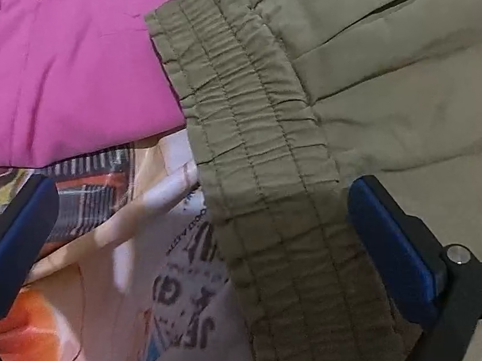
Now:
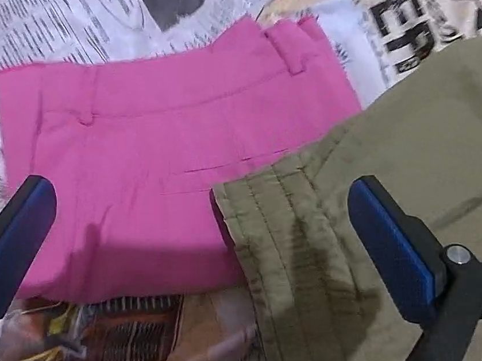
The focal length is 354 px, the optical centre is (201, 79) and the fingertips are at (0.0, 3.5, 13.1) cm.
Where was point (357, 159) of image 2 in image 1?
out of view
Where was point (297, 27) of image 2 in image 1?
out of view
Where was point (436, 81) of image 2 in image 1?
out of view
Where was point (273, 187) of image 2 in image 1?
out of view
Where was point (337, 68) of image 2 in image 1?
out of view
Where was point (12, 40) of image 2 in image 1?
out of view
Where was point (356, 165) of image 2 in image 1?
out of view
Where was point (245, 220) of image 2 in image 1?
[174, 34]
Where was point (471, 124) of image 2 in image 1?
out of view
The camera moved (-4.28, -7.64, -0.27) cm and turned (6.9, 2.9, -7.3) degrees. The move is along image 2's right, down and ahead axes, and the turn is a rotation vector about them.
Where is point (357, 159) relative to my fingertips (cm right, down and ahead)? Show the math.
Same point in image 1: out of view, so can't triangulate
Depth ≈ 17.0 cm
Right of the camera ≈ 8.2 cm
Down from the camera ≈ 4.2 cm
From the fingertips = (right, down, depth) − fingertips = (8.2, 4.2, 17.0) − (0.0, 3.5, 13.1) = (8.2, 0.7, 3.9) cm
Between the fingers? no
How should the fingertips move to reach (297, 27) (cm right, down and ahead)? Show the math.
Same point in image 1: out of view, so can't triangulate
Depth ≈ 25.7 cm
Right of the camera ≈ 7.2 cm
Down from the camera ≈ -3.9 cm
From the fingertips = (right, down, depth) − fingertips = (7.2, -3.9, 25.7) − (0.0, 3.5, 13.1) = (7.2, -7.4, 12.6) cm
Between the fingers? no
